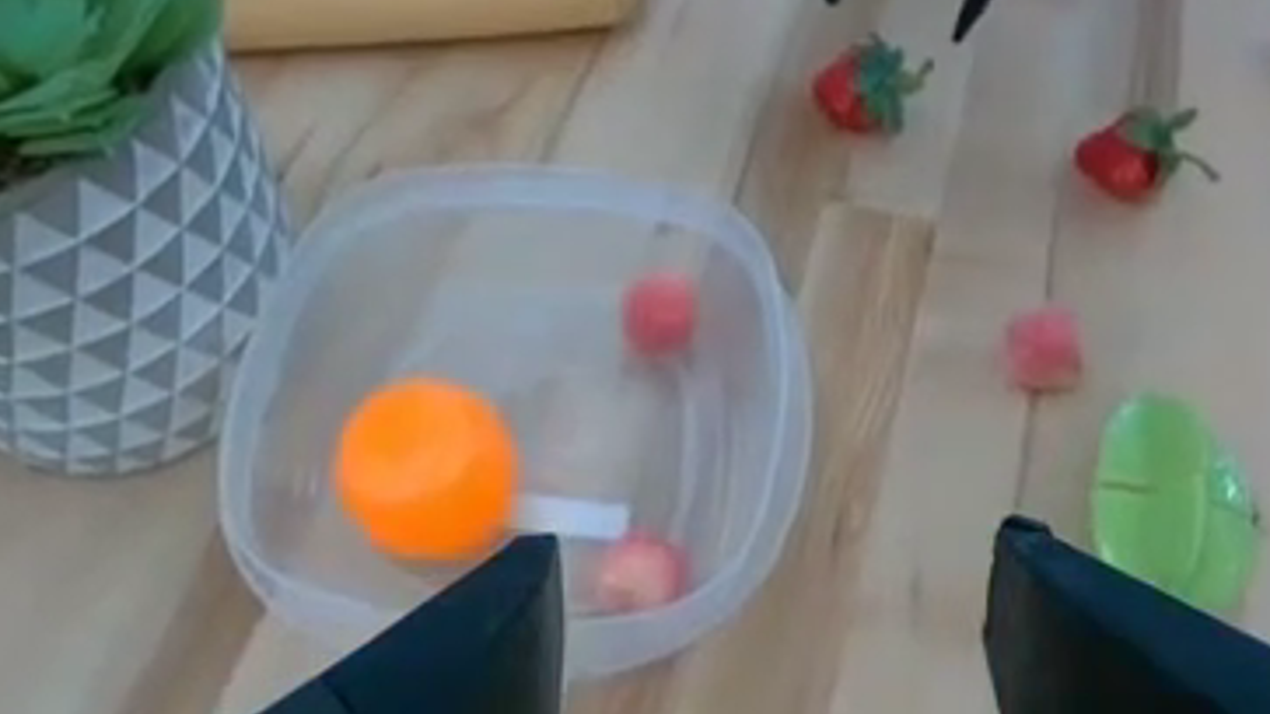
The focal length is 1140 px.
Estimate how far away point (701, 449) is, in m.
0.385
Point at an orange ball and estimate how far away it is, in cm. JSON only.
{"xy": [421, 470], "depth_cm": 32.7}
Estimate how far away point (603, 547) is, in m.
0.362
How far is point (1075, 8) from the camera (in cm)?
51.4
